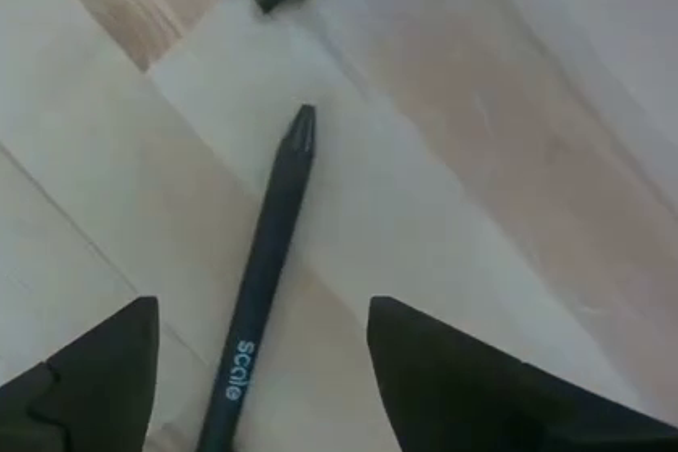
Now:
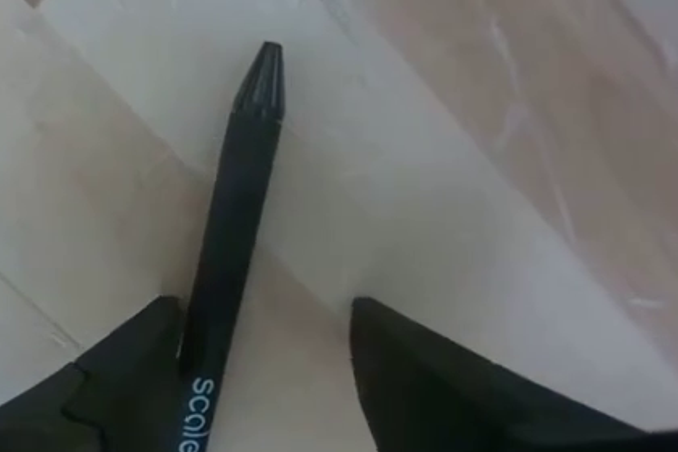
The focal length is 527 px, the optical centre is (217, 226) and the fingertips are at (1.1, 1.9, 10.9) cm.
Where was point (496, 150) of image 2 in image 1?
[474, 189]
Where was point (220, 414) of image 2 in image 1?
[258, 370]
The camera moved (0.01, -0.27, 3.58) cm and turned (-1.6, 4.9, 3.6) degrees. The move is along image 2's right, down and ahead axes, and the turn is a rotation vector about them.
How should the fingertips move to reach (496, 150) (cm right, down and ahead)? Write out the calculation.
Same point in image 1: (474, 189)
Lens distortion: small
Without the rotation = (474, 189) rotated by (1.6, -4.9, -3.6) degrees = (418, 162)
Disparity in x = 418 - 496 = -78 px
Pixels from centre = 418 - 217 = 201 px
Depth = (focal length × move right - pixels from centre × move ahead) / disparity = (527 × 0.01 - 201 × 3.58) / (-78) = (5.27 - 719.58) / (-78) = -714.31 / (-78) = 9.2 cm
Right of the camera = (x - centre x) × depth / focal length = (496 - 217) × 9.2 / 527 = 4.9 cm
Down from the camera = (y - centre y) × depth / focal length = (150 - 226) × 9.2 / 527 = -1.3 cm
From the fingertips = (right, down, depth) - fingertips = (4.9, -1.3, 9.2) - (1.1, 1.9, 10.9) = (3.8, -3.2, -1.7) cm
Would closing now pinch that exact spot? no
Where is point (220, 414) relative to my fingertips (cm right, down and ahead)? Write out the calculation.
Same point in image 1: (258, 370)
Lens distortion: small
Without the rotation = (258, 370) rotated by (1.6, -4.9, -3.6) degrees = (221, 352)
Disparity in y = 352 - 414 = -62 px
Pixels from centre = 352 - 226 = 126 px
Depth = (focal length × move down - pixels from centre × move ahead) / disparity = (527 × (-0.27) - 126 × 3.58) / (-62) = (-142.29 - 451.08) / (-62) = -593.37 / (-62) = 9.6 cm
Right of the camera = (x - centre x) × depth / focal length = (220 - 217) × 9.6 / 527 = 0.1 cm
Down from the camera = (y - centre y) × depth / focal length = (414 - 226) × 9.6 / 527 = 3.4 cm
From the fingertips = (right, down, depth) - fingertips = (0.1, 3.4, 9.6) - (1.1, 1.9, 10.9) = (-1.0, 1.5, -1.3) cm
Would closing now pinch that exact spot? yes
